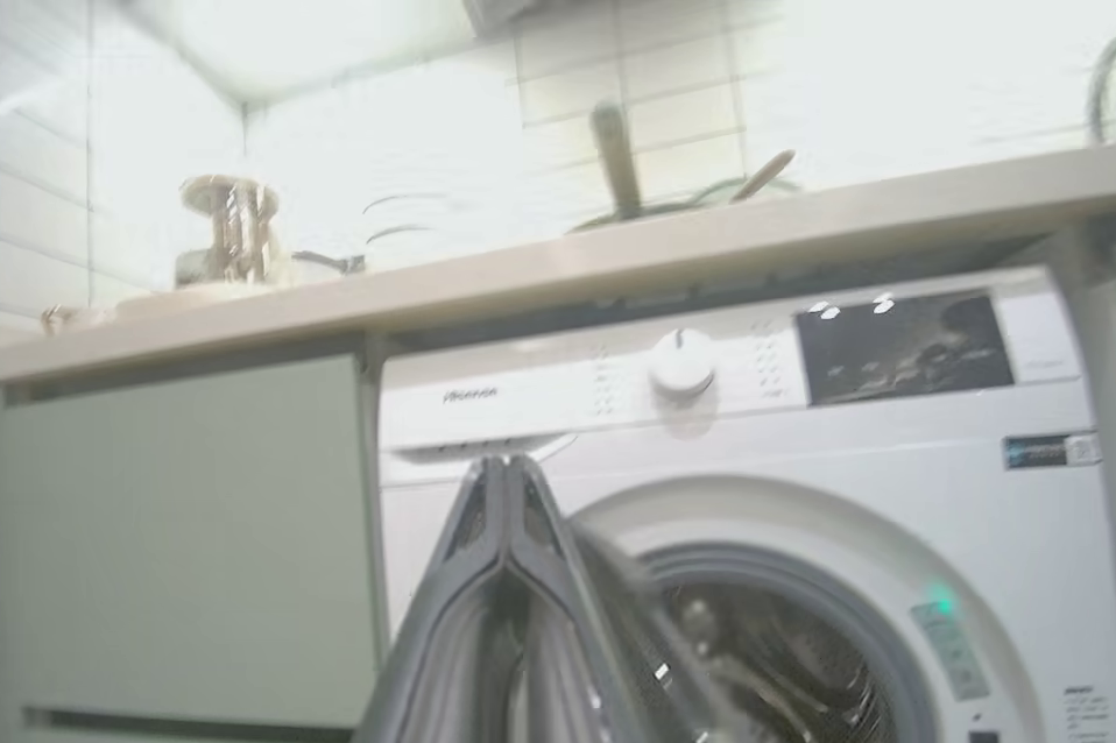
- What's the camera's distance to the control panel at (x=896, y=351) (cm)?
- 43.6cm
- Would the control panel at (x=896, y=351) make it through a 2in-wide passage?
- no
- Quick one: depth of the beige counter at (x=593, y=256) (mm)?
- 471mm
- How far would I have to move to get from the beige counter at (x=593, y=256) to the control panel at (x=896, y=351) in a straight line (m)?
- 0.244m
